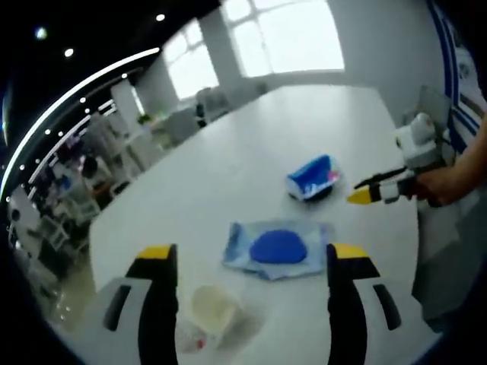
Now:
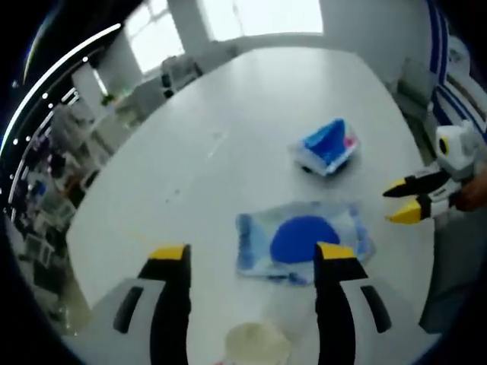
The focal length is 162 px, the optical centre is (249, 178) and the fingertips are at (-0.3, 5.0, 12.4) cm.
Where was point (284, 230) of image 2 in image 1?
[264, 238]
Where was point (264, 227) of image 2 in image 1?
[249, 234]
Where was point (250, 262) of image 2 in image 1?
[233, 257]
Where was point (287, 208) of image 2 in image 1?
[269, 223]
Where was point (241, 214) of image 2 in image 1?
[234, 222]
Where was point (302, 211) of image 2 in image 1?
[281, 226]
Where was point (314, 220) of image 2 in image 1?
[289, 234]
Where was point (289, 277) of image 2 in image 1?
[259, 272]
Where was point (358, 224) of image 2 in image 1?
[324, 240]
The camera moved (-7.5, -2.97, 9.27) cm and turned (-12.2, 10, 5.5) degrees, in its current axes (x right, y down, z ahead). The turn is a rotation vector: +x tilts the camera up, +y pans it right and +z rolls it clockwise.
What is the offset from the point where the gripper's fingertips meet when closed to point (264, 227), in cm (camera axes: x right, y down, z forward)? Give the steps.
In image 1: (249, 234)
Lens distortion: small
With the camera's turn undone = (249, 234) rotated by (12.2, -10, -5.5) degrees = (225, 199)
Disparity in x = 225 - 264 = -39 px
Pixels from centre = 225 - 249 = -24 px
Depth = (focal length * move right - pixels from centre * move ahead) / disparity = (162 * (-7.5) - (-24) * 9.27) / (-39) = (-1215 - (-222.48)) / (-39) = -992.52 / (-39) = 25.4 cm
Right of the camera ≈ 2.4 cm
Down from the camera ≈ 7.9 cm
Offset = (right, down, depth) - fingertips = (2.4, 7.9, 25.4) - (-0.3, 5.0, 12.4) = (2.7, 2.9, 13.0) cm
If I closed now, would that point be between the fingertips? no
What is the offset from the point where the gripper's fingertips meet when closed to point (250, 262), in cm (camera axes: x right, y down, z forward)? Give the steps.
In image 1: (233, 257)
Lens distortion: small
With the camera's turn undone = (233, 257) rotated by (12.2, -10, -5.5) degrees = (212, 222)
Disparity in y = 222 - 262 = -40 px
Pixels from centre = 222 - 178 = 44 px
Depth = (focal length * move down - pixels from centre * move ahead) / disparity = (162 * (-2.97) - 44 * 9.27) / (-40) = (-481.14 - 407.88) / (-40) = -889.02 / (-40) = 22.2 cm
Right of the camera ≈ 0.1 cm
Down from the camera ≈ 12.7 cm
Offset = (right, down, depth) - fingertips = (0.1, 12.7, 22.2) - (-0.3, 5.0, 12.4) = (0.4, 7.7, 9.8) cm
If I closed now, would that point be between the fingertips? no
